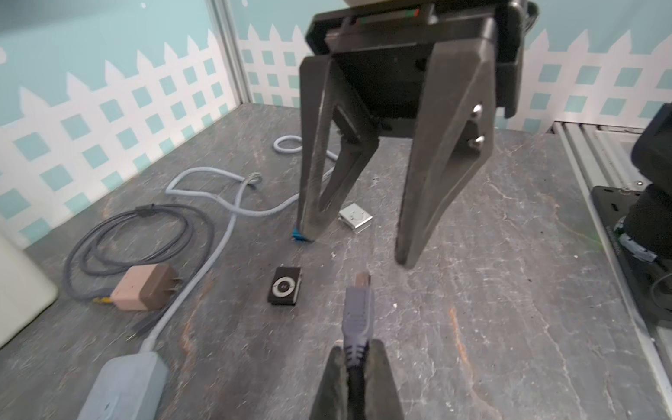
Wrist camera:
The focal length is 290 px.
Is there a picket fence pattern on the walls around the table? Yes, there is.
how far away is the spot near (x=356, y=217) from the spot at pixel (x=479, y=120)
Give it in mm. A rough figure will do. Digits only. 273
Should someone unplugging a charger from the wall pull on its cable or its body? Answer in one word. Body
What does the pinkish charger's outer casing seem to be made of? It seems to be made of plastic.
